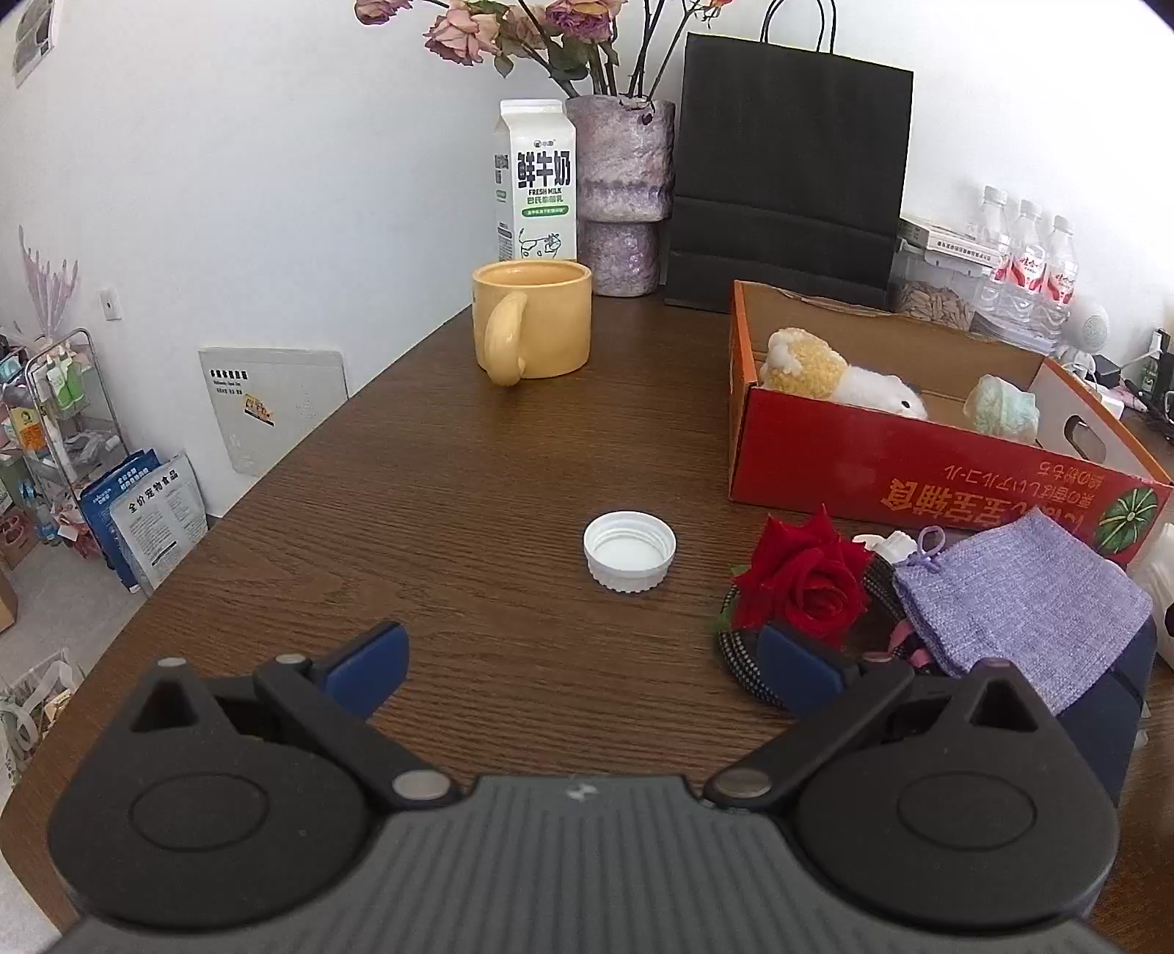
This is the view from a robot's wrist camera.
Query: Against the red cardboard box at (797, 452), is the black paper bag at (792, 144) farther from or nearer to the camera? Reply farther or closer. Answer in JSON.
Result: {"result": "farther"}
Query: Compared with the purple cloth at (1021, 591), which side is the red cardboard box at (797, 452) on in the image, left or right? Answer in JSON.
Result: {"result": "left"}
Query: To put the purple cloth at (1021, 591) where the white bottle cap at (629, 548) is, should it go right or left in the photo? Answer in JSON.
Result: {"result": "left"}
Query: Left or right: which way does the purple cloth at (1021, 591) travel to reach the milk carton at (536, 133) in this shot? Answer in JSON.
Result: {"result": "left"}
Query: For grasp planning: is the width of the white bottle cap at (629, 548) more than 8 cm? Answer in JSON.
Result: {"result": false}
Query: With the red cardboard box at (797, 452) as the destination, does the milk carton at (536, 133) travel closer to the camera or farther from the camera? Answer in JSON.
Result: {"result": "closer"}
